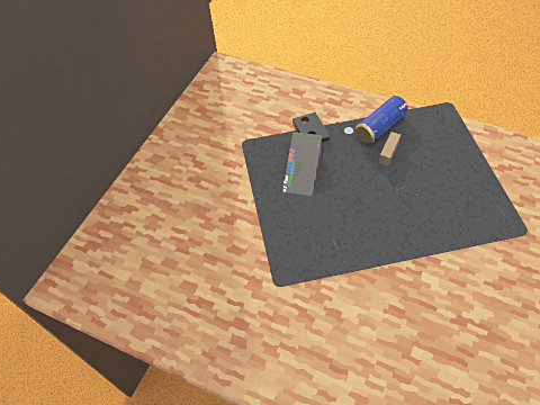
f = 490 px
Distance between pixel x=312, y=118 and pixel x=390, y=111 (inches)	7
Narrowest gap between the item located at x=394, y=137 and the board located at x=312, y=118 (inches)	5
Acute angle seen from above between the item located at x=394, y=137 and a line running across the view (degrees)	64
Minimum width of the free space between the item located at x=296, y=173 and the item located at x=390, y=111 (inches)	4
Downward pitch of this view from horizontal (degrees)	56
